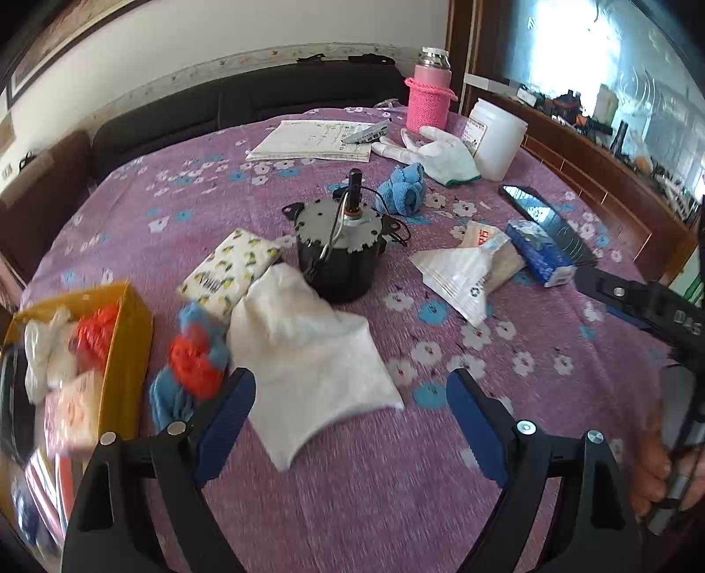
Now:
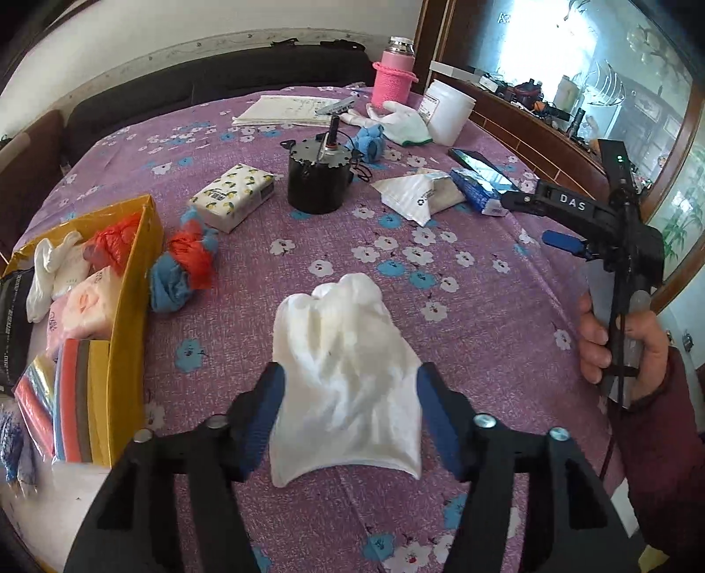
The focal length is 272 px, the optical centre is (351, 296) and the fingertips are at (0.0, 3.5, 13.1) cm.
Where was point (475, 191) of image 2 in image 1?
[538, 258]
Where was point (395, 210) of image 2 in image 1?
[440, 295]
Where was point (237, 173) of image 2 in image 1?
[234, 245]
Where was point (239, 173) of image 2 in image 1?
[237, 245]
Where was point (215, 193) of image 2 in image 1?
[207, 280]
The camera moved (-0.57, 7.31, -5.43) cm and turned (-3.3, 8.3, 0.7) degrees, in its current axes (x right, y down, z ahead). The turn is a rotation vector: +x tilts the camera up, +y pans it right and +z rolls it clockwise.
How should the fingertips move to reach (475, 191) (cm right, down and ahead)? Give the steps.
In image 1: (538, 258)
Lens distortion: too large to triangulate
Estimated depth ≈ 27.8 cm
Right of the camera ≈ 14.6 cm
Down from the camera ≈ -12.2 cm
Offset = (right, down, depth) − fingertips = (14.6, -12.2, 27.8) − (0.0, 3.5, 13.1) = (14.6, -15.7, 14.7) cm
Between the fingers? no
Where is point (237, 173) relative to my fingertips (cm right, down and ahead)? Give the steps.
In image 1: (234, 245)
Lens distortion: too large to triangulate
Estimated depth ≈ 23.2 cm
Right of the camera ≈ -11.3 cm
Down from the camera ≈ -12.2 cm
Offset = (right, down, depth) − fingertips = (-11.3, -12.2, 23.2) − (0.0, 3.5, 13.1) = (-11.3, -15.7, 10.1) cm
Between the fingers? no
